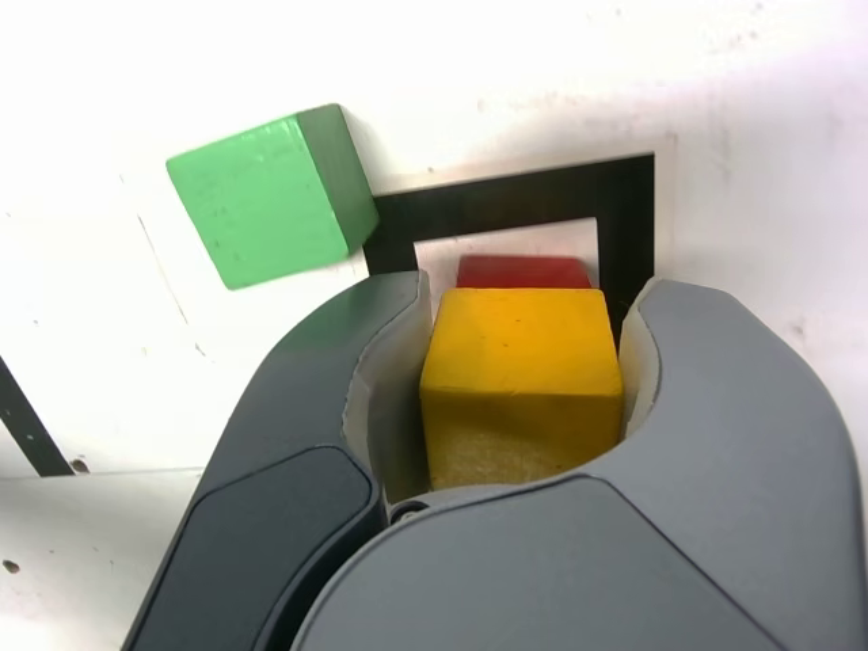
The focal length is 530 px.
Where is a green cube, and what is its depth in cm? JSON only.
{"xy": [275, 195], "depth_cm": 13.9}
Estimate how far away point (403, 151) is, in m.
0.170
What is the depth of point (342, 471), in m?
0.071
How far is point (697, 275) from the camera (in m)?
0.178
